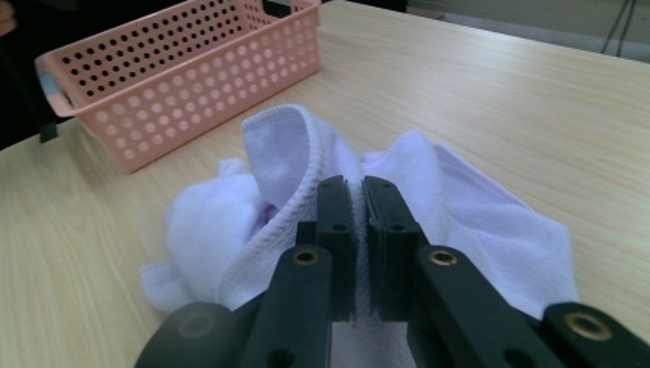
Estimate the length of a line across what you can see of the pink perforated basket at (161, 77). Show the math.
True size ≈ 27.2 cm
Edge pixels: (77, 116), (316, 28)
Size in the image = sqrt((316 - 77)^2 + (116 - 28)^2) = 255 px
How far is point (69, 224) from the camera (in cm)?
30.6
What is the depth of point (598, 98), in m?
0.32
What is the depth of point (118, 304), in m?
0.24
